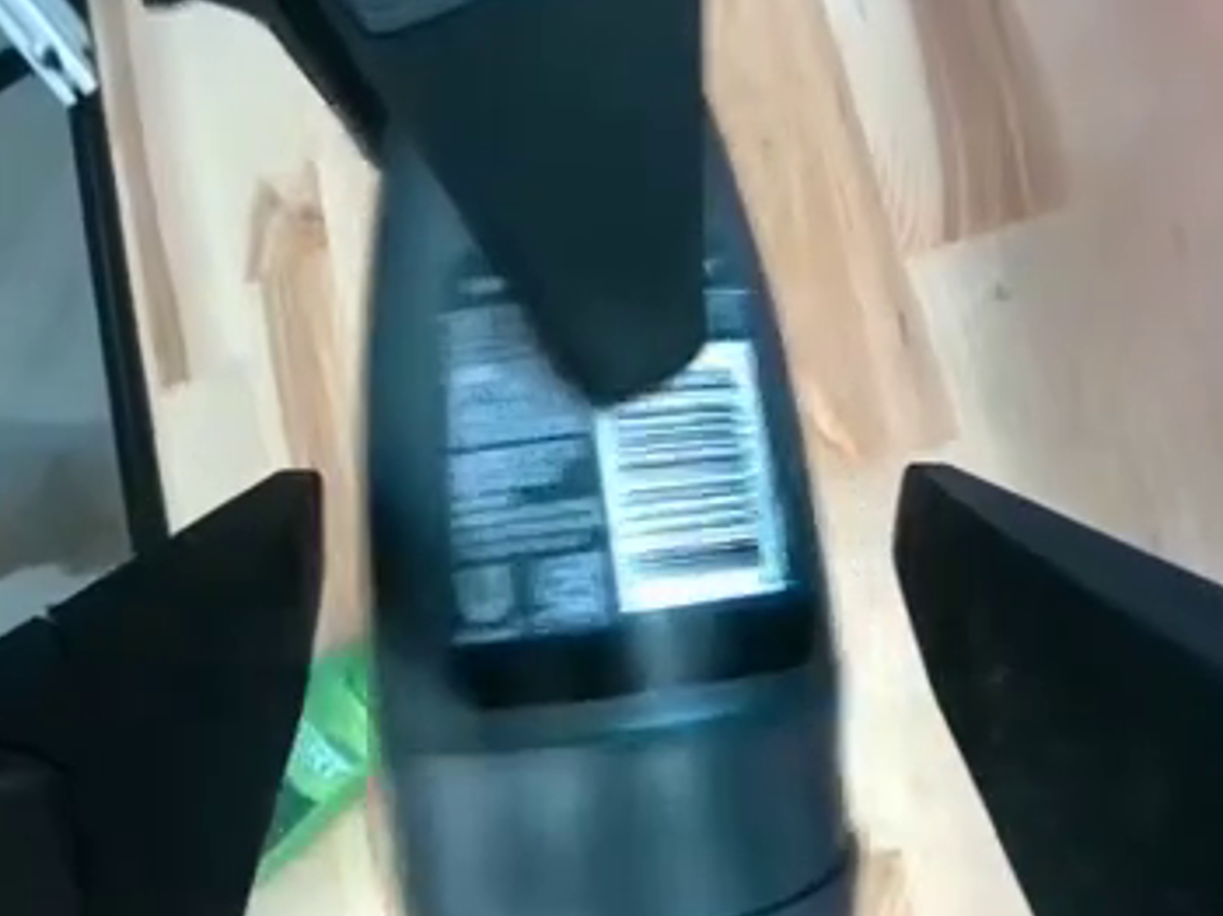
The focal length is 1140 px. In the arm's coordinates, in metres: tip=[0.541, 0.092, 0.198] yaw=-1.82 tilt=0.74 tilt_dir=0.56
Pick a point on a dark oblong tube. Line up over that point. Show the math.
Dark oblong tube: pixel (606, 470)
Where the gripper would land: (634, 531)
Offset right in the image ≈ 0.006 m (as if seen from straight overhead; perspective puts the point's pixel left of the landing spot)
Offset up in the image ≈ 0.006 m
Image right, in the arm's axes = (cos(yaw), sin(yaw)) = (cos(-1.82), sin(-1.82)) = (-0.247, -0.969)
Image up, in the arm's axes = (-sin(yaw), cos(yaw)) = (0.969, -0.247)
Move = offset right × image right + offset up × image up = 0.006 × (-0.247, -0.969) + 0.006 × (0.969, -0.247) = (0.004, -0.007) m
New position = tip + move = (0.541, 0.092) + (0.004, -0.007) = (0.545, 0.085) m
Distance to move = √(0.004² + (-0.007)²) = 0.008 m
Lined up before the move (within 0.02 m)? 0.008 < 0.02, so yes
